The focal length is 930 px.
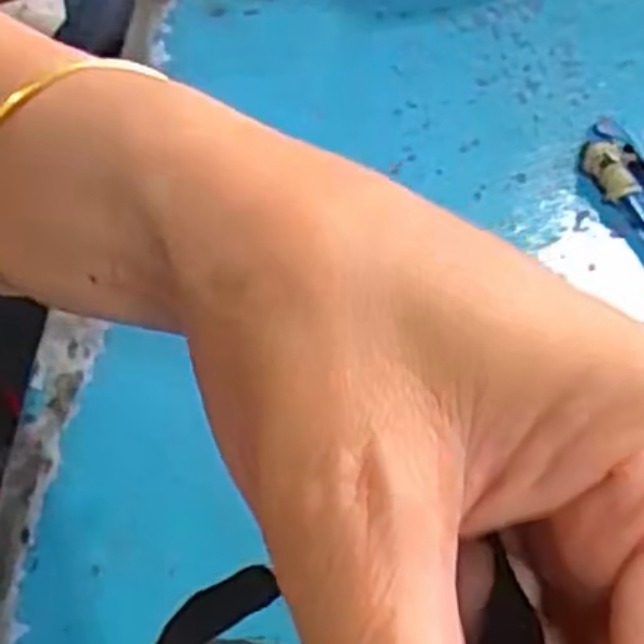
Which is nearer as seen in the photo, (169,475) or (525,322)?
(525,322)

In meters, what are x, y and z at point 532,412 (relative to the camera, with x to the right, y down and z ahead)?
(0.028, 0.012, 0.121)

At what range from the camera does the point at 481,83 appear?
0.381 m

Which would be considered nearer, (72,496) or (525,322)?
(525,322)

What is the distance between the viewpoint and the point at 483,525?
12.6cm

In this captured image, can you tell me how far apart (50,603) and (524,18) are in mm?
300

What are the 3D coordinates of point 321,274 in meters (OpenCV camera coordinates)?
(0.000, -0.006, 0.126)

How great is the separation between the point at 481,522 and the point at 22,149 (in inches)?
4.74

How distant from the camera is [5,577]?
0.255 m

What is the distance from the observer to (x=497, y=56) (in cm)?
37.9

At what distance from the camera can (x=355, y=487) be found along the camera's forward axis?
0.112 m

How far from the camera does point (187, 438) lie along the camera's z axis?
27.5cm

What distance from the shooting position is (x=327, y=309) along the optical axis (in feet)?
0.407

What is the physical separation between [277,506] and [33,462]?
0.180 metres

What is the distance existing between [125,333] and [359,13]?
0.190 metres

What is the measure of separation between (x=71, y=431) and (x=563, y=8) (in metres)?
0.277

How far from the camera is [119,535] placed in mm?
259

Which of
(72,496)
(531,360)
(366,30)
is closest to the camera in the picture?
(531,360)

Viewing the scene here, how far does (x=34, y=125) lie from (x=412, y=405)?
110 mm

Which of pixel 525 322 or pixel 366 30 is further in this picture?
pixel 366 30

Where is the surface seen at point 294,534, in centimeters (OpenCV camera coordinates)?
(-0.3, 2.6, 11.3)

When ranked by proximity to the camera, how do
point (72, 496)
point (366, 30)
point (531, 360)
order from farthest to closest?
point (366, 30) > point (72, 496) > point (531, 360)

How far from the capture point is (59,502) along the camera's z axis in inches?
10.53
